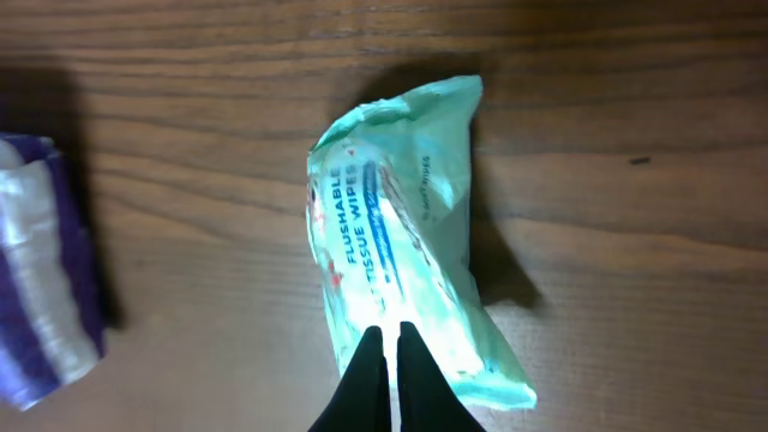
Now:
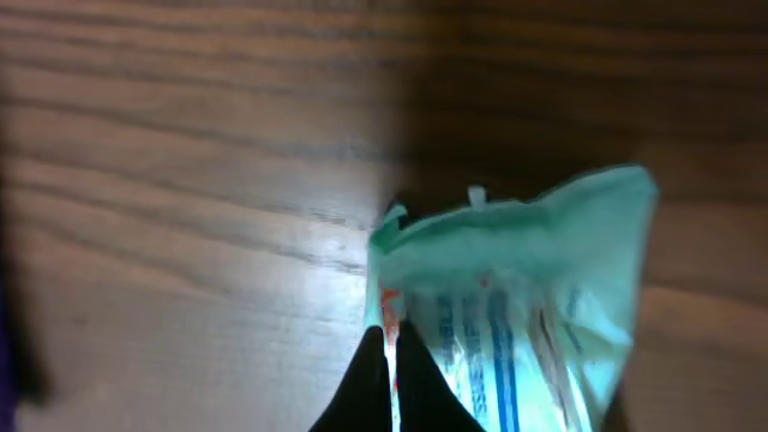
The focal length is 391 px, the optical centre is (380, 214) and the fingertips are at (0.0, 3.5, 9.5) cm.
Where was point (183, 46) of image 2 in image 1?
[190, 72]
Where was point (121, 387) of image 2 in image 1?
[170, 312]
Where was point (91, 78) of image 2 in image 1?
[139, 97]
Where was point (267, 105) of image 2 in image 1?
[243, 106]
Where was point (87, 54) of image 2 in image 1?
[135, 82]
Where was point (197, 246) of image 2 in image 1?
[211, 206]
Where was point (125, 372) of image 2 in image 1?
[171, 301]
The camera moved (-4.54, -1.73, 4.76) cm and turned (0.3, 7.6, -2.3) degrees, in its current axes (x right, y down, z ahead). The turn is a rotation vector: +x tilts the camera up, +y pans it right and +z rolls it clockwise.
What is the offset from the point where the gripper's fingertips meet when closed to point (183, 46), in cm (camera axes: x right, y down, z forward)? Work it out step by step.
In image 1: (190, 72)
Lens distortion: small
Corrected for the turn = (190, 72) rotated by (-0.3, -7.6, 2.3) degrees = (128, 54)
Parallax in x = 128 - 183 = -55 px
Pixels from centre = 128 - 380 = -252 px
Depth = (focal length * move right - pixels from centre * move ahead) / parallax = (391 * (-4.54) - (-252) * 4.76) / (-55) = (-1775.14 - (-1199.52)) / (-55) = -575.62 / (-55) = 10.5 cm
Right of the camera = (x - centre x) * depth / focal length = (183 - 380) * 10.5 / 391 = -5.3 cm
Down from the camera = (y - centre y) * depth / focal length = (46 - 214) * 10.5 / 391 = -4.5 cm
Offset = (right, down, depth) - fingertips = (-5.3, -4.5, 10.5) - (0.0, 3.5, 9.5) = (-5.3, -8.0, 1.0) cm
Would closing now pinch that exact spot? no
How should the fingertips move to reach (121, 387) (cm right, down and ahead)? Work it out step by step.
In image 1: (170, 312)
Lens distortion: small
Corrected for the turn = (170, 312) rotated by (-0.3, -7.6, 2.3) degrees = (93, 312)
Parallax in y = 312 - 387 = -75 px
Pixels from centre = 312 - 214 = 98 px
Depth = (focal length * move down - pixels from centre * move ahead) / parallax = (391 * (-1.73) - 98 * 4.76) / (-75) = (-676.43 - 466.48) / (-75) = -1142.91 / (-75) = 15.2 cm
Right of the camera ≈ -10.2 cm
Down from the camera ≈ 6.8 cm
Offset = (right, down, depth) - fingertips = (-10.2, 6.8, 15.2) - (0.0, 3.5, 9.5) = (-10.2, 3.3, 5.7) cm
Would closing now pinch that exact spot? no
